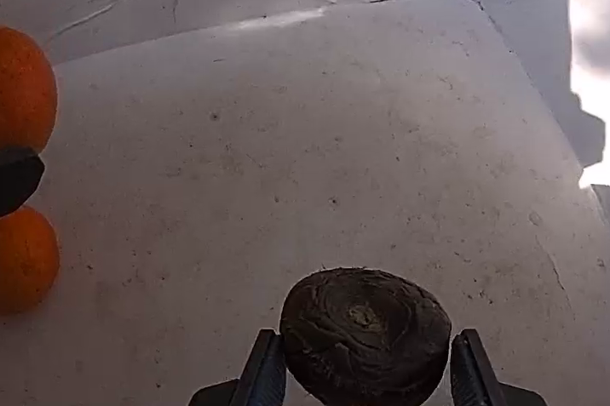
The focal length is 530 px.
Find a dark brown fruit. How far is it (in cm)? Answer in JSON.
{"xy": [364, 354], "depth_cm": 10.6}
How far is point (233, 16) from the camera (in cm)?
22.9
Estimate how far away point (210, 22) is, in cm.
22.5
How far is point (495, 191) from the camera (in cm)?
21.8
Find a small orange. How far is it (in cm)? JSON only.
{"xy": [11, 269], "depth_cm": 13.8}
